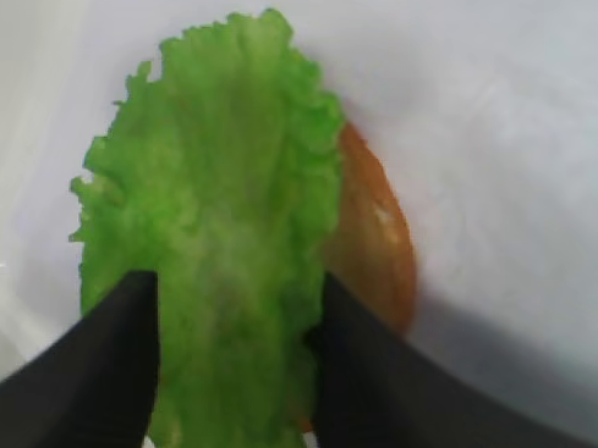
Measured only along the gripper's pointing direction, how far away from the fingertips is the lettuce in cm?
1.6cm.

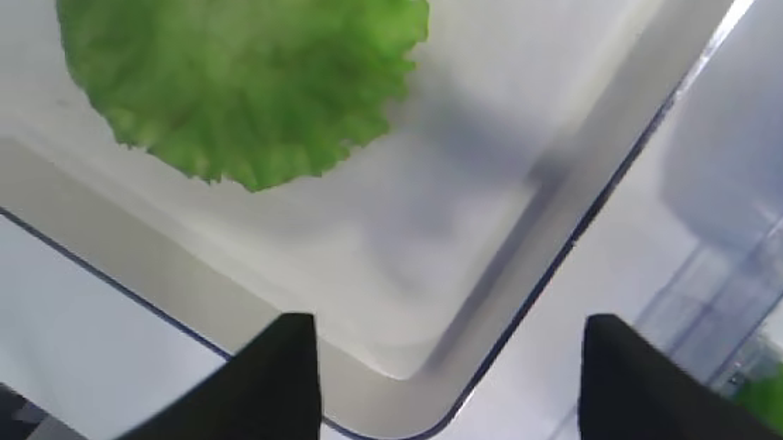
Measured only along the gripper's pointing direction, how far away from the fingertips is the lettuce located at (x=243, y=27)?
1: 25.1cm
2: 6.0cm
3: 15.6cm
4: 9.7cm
4

